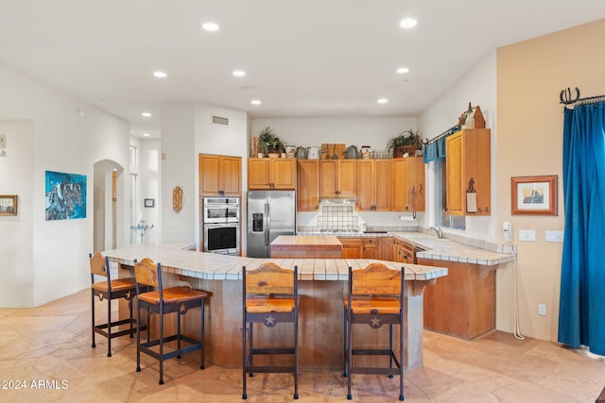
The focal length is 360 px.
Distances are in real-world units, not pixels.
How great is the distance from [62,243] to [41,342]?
2.21m

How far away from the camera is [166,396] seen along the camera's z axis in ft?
9.01

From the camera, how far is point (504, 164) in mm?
4039

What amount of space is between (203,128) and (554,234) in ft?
16.9

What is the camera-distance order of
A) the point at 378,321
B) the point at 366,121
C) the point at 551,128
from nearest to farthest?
the point at 378,321, the point at 551,128, the point at 366,121

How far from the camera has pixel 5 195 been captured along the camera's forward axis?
16.8ft

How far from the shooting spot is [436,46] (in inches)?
158

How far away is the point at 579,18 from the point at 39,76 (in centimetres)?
635

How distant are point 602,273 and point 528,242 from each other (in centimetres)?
69

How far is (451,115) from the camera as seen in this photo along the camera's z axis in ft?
17.8

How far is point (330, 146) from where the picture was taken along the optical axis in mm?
7133

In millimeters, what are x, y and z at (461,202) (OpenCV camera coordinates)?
(1884, 11, 4289)

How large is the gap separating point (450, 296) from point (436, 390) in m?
1.41

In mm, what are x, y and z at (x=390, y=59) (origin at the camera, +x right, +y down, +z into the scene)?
(1062, -1704, 4359)

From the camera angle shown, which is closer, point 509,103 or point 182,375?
point 182,375

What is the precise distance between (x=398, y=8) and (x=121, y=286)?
3716mm

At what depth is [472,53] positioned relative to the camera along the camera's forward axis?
4199mm

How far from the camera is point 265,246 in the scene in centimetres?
650

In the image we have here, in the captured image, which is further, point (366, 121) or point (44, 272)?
point (366, 121)

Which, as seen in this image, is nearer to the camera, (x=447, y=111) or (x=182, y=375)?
(x=182, y=375)

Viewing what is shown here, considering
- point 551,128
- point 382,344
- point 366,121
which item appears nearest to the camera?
point 382,344

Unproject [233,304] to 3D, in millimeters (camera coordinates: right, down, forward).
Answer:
(-621, 920, 3240)

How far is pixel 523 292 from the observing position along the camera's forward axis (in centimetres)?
393
